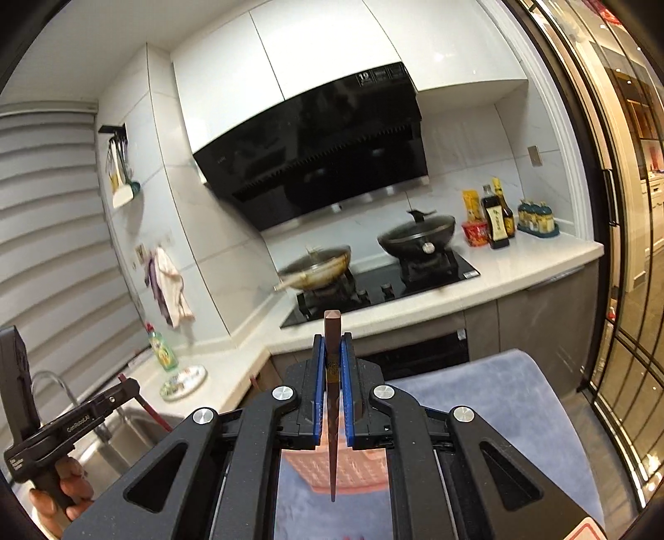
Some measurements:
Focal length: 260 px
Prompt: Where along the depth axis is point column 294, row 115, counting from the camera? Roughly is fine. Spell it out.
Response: Seventy-nine centimetres.

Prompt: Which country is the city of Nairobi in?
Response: Kenya

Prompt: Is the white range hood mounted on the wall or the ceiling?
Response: The range hood is black, and it's on the wall.

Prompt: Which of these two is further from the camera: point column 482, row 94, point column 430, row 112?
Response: Point column 430, row 112.

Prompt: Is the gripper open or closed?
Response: Closed on a thin brown stick

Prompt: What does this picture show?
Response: A kitchen with a stove, two pans, a counter and a sink, seen behind a black gripper holding a brown stick over a blue surface.

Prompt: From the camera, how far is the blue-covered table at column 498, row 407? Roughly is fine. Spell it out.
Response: Thirty-six centimetres.

